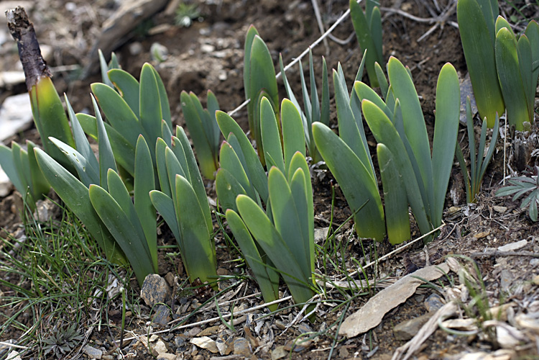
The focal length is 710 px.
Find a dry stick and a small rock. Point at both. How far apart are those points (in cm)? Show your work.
Dry stick: at (301, 55), depth ≈ 80.3 cm
Small rock: at (409, 327), depth ≈ 55.2 cm
Offset across the image ≈ 26.5 cm
Depth offset = 80.3 − 55.2 = 25.1 cm
Distance = √(offset across the image² + depth offset²) = √(26.5² + 25.1²) = 36.5 cm
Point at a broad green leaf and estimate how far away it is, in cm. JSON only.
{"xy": [445, 136], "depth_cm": 60.4}
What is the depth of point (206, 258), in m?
0.640
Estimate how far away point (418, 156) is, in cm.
60.7
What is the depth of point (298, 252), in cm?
57.3
